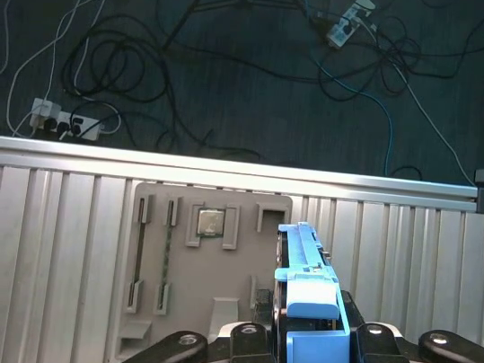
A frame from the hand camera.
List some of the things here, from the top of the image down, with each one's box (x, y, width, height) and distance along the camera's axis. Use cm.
1. black cable: [61, 14, 202, 145], 128.8 cm
2. white power strip: [30, 98, 71, 43], 121.4 cm

